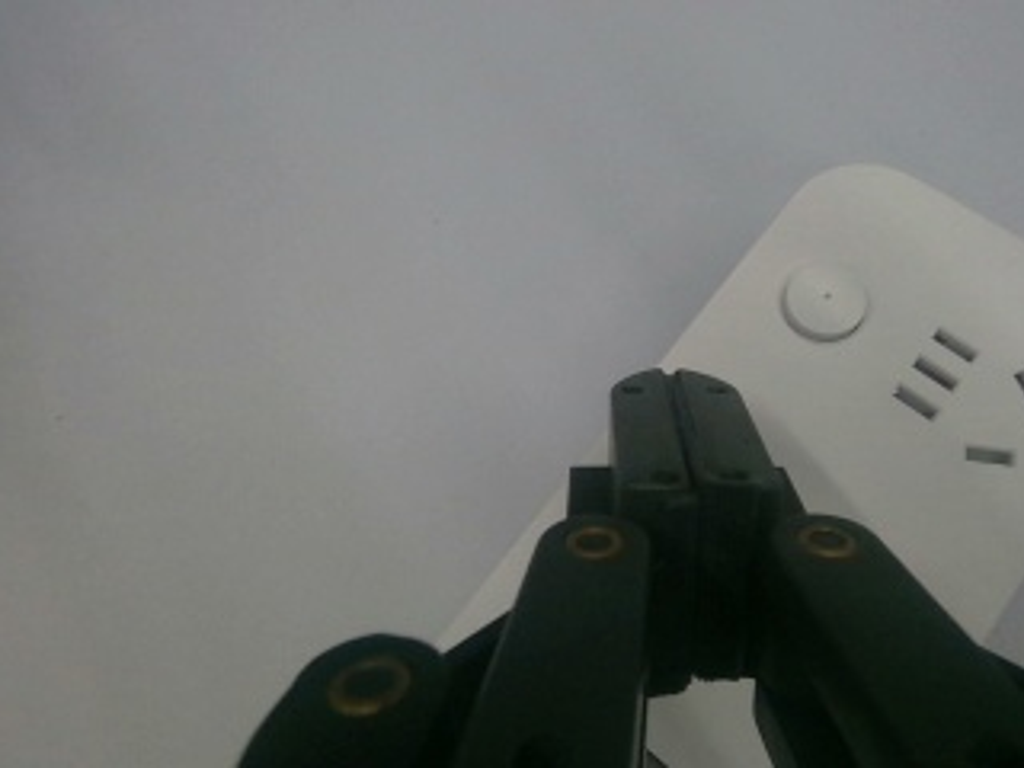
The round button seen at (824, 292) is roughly 0.6 inches across.
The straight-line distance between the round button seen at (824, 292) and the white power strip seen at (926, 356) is 0.8 inches.
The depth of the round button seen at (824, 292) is 4.8 inches.
